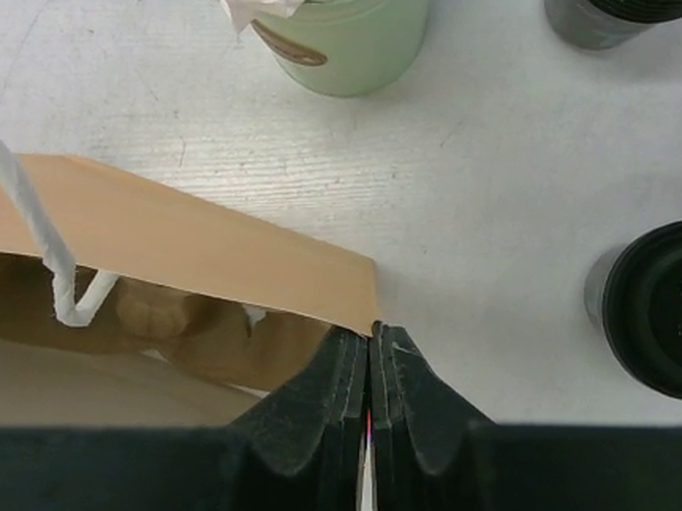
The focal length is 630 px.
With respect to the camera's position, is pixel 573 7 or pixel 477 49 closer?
pixel 573 7

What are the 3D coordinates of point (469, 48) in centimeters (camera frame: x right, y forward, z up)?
(8.3, 39.4, 13.4)

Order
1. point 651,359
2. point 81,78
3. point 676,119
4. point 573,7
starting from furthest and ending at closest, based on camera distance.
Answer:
point 81,78 > point 676,119 > point 573,7 > point 651,359

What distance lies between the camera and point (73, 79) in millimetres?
418

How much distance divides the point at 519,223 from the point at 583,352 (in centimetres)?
9.1

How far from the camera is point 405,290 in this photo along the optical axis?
0.401 metres

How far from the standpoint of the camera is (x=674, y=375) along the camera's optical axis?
11.26 inches

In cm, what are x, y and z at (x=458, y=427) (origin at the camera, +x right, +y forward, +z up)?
(1.6, 8.3, -2.3)

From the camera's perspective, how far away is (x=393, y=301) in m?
0.401

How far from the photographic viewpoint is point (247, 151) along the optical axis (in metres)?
0.409

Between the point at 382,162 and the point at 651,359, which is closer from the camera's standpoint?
the point at 651,359

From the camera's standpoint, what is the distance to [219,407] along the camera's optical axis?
36.3 centimetres

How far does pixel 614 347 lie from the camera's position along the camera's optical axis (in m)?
0.300

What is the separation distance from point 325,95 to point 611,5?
0.180 m

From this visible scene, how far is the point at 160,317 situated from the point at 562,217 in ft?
0.828

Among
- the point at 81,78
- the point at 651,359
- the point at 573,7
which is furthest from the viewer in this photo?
the point at 81,78

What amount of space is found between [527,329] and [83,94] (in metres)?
0.331

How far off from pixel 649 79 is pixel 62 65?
0.386m

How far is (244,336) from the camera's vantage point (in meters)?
0.373

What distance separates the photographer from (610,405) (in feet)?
1.284

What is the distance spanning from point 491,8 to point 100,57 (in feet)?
0.853

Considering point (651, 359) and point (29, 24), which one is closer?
point (651, 359)

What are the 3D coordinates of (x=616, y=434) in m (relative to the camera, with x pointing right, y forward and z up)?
(0.015, 0.032, -0.009)
